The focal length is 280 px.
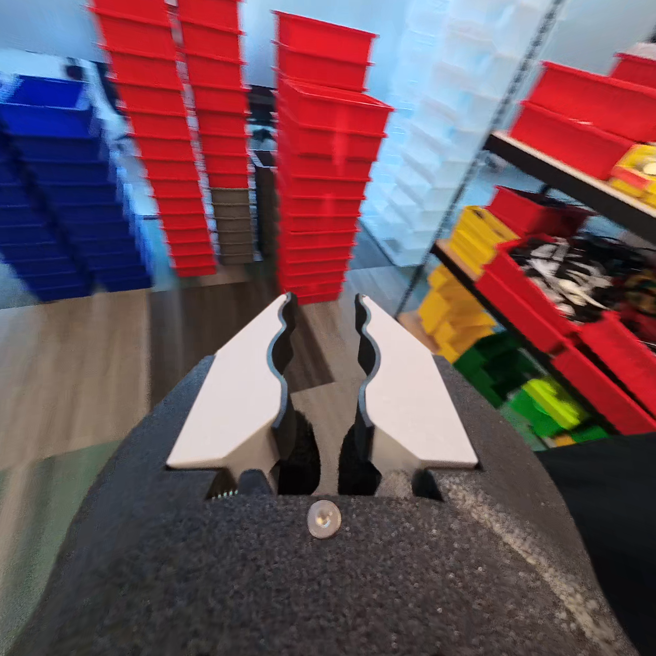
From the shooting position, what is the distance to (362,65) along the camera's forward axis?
1294 millimetres

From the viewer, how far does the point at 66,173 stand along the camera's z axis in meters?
1.208

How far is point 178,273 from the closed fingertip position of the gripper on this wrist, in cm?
200.9

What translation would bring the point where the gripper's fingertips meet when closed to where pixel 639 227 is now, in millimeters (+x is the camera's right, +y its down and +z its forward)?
(854, -262, 602)

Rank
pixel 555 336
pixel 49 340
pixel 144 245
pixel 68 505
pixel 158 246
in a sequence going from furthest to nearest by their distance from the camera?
pixel 158 246 → pixel 144 245 → pixel 49 340 → pixel 68 505 → pixel 555 336

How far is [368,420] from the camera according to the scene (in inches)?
2.87

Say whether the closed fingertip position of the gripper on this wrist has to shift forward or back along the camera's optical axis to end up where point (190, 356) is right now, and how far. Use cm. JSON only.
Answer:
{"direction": "forward", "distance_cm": 135.0}

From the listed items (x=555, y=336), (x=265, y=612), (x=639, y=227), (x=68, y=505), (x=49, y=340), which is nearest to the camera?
(x=265, y=612)

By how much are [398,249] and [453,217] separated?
27.17 inches

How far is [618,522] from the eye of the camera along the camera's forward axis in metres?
0.209

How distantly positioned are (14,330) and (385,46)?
2.908 m

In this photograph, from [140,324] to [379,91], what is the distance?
8.119 ft

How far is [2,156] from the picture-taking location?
1.085 m

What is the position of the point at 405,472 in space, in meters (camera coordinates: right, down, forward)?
(0.018, 0.034, 0.065)

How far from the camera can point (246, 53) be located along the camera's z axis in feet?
5.516

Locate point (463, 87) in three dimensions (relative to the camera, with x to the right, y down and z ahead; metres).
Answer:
(0.781, -1.387, 1.588)

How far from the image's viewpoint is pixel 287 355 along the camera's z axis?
10.7 cm

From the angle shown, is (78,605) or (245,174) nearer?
(78,605)

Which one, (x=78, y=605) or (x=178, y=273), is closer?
(x=78, y=605)

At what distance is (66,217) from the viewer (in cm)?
132.4

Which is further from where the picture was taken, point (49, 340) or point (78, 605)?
point (49, 340)

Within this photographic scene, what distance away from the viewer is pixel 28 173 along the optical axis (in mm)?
1211

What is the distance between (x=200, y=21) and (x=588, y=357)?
191.9 centimetres

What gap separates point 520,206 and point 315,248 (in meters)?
0.980

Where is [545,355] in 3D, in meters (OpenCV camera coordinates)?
(0.807, 0.102, 1.021)

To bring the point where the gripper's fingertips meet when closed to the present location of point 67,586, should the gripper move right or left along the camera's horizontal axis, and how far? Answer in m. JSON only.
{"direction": "left", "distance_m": 0.043}

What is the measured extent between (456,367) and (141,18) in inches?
80.16
